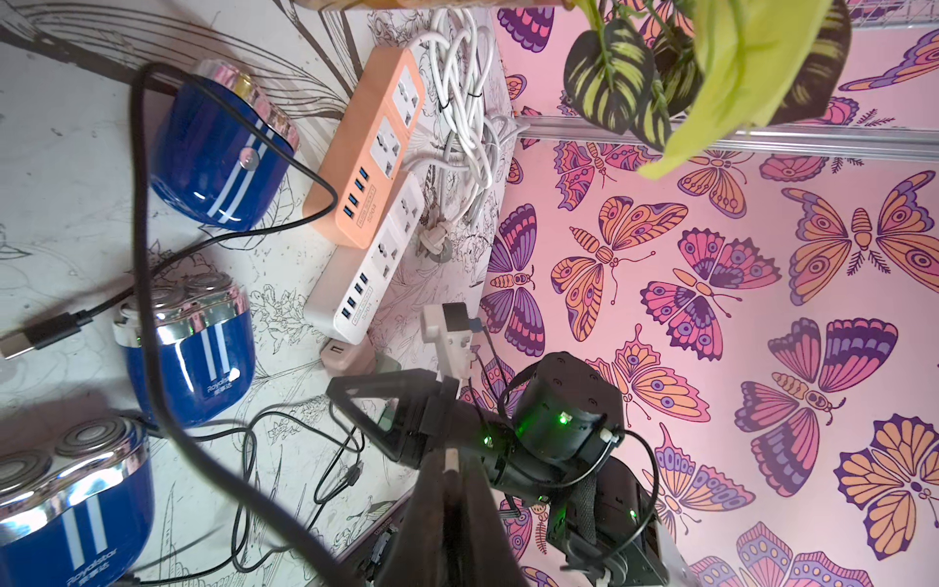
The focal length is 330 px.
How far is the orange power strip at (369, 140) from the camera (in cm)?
25.6
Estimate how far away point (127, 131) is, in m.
0.146
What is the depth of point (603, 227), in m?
0.716
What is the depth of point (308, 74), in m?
0.224
